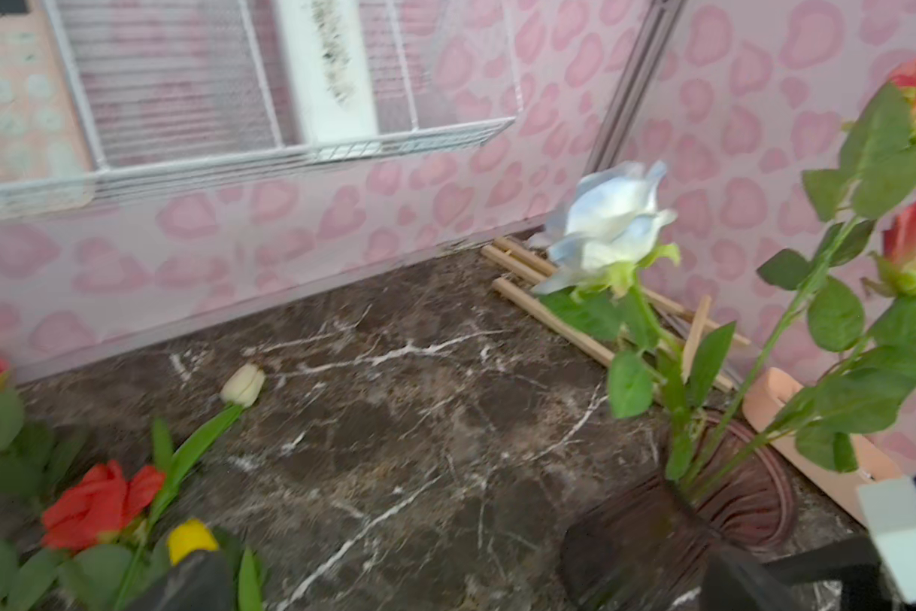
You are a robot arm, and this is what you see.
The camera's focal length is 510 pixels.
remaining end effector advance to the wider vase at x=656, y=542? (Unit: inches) The wider vase at x=656, y=542 is 7.7 in ahead.
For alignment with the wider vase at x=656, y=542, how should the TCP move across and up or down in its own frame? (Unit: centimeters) Move the gripper 14.6 cm right and 24.2 cm down.
